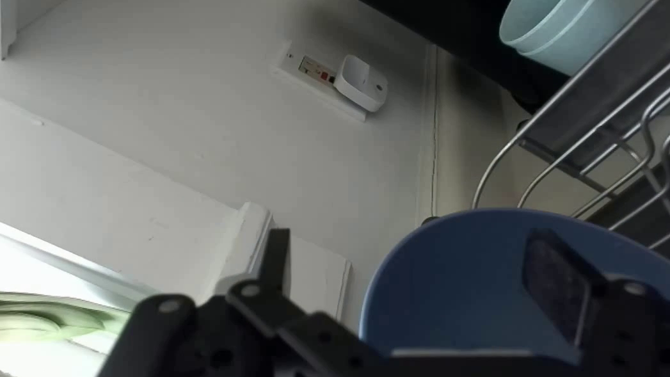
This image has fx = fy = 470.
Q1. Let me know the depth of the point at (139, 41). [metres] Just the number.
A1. 0.436

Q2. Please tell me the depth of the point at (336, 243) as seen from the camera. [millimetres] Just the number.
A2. 396

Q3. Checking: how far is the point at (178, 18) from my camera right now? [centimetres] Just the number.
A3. 48.4

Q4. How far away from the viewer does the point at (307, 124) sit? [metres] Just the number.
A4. 0.477

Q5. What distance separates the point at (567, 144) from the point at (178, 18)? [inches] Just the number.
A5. 15.2

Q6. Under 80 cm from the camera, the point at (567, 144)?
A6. Yes.

